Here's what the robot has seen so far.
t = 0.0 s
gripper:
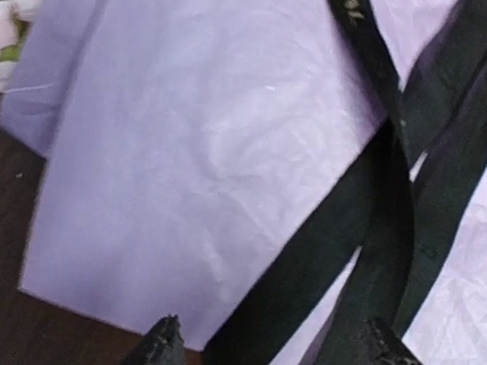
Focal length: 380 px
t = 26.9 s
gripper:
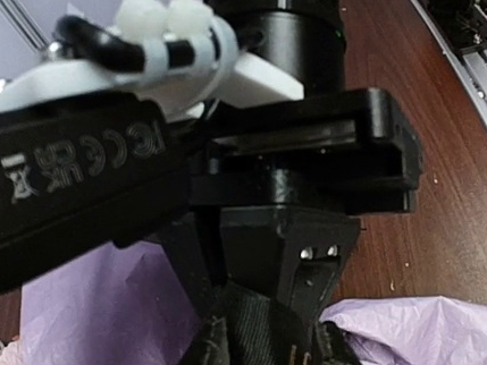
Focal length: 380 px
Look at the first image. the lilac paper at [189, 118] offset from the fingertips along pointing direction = 3 in
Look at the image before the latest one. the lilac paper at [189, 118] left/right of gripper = left
